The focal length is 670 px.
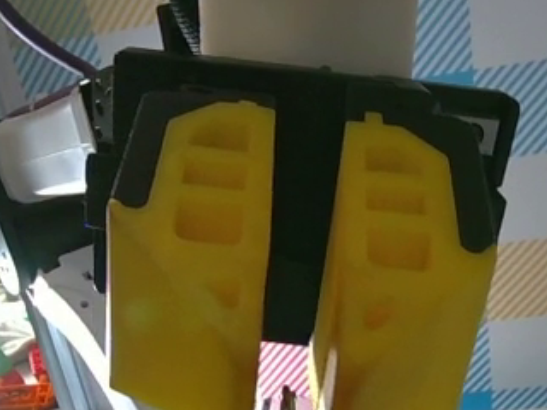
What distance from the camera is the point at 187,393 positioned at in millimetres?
96

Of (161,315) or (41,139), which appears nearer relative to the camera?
(161,315)

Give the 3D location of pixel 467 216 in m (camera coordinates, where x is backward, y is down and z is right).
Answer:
(-0.115, 0.002, 0.033)

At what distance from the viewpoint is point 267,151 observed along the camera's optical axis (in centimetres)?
12.6

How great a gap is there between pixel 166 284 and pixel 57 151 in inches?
11.84

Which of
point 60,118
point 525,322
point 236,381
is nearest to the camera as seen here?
point 236,381

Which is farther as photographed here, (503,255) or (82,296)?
(503,255)

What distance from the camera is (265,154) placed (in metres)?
0.124

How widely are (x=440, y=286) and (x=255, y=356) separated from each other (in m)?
0.030

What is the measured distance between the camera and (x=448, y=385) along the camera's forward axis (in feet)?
0.333

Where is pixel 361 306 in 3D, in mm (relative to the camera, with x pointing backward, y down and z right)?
(-96, 15, 13)

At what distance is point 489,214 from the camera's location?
0.384 feet

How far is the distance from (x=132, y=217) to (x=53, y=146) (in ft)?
0.956

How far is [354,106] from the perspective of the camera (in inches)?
5.69

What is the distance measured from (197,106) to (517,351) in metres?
0.664

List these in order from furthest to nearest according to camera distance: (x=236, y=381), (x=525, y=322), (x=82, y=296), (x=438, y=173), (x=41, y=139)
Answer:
1. (x=525, y=322)
2. (x=82, y=296)
3. (x=41, y=139)
4. (x=438, y=173)
5. (x=236, y=381)

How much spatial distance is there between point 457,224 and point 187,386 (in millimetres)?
52

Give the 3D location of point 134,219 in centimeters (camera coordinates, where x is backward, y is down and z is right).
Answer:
(-10.4, 0.2, -2.2)

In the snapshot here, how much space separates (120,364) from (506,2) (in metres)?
0.593

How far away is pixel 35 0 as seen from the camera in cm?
66.5

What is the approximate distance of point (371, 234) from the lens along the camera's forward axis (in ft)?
0.356

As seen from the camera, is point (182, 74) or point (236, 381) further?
point (182, 74)

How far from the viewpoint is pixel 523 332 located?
704 mm
